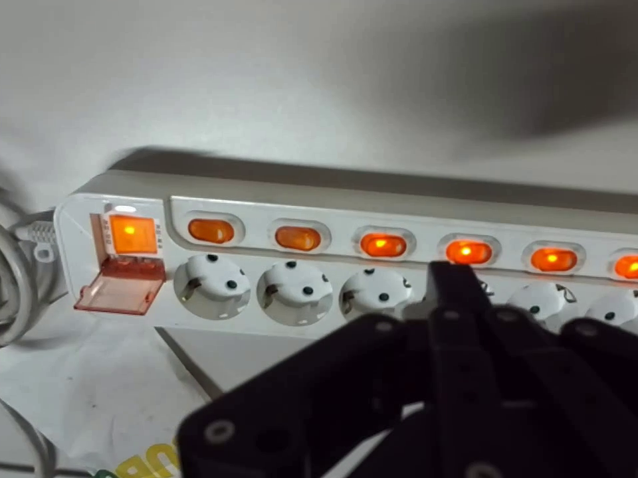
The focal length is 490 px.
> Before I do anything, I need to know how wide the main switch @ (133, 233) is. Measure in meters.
0.022 m
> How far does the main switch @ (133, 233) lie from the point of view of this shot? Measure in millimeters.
240 mm
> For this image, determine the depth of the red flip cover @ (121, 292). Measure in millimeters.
236 mm
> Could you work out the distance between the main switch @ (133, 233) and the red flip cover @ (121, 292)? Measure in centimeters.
2.9 cm
